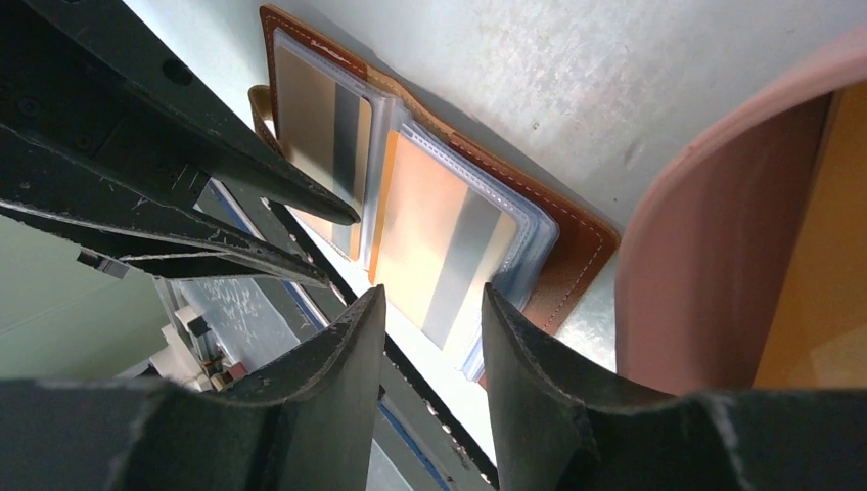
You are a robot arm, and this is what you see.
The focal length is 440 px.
| TCP lateral offset to the card holder near column 582, row 248 | 42 mm to the right |
| the card holder near column 582, row 248 depth value | 122 mm |
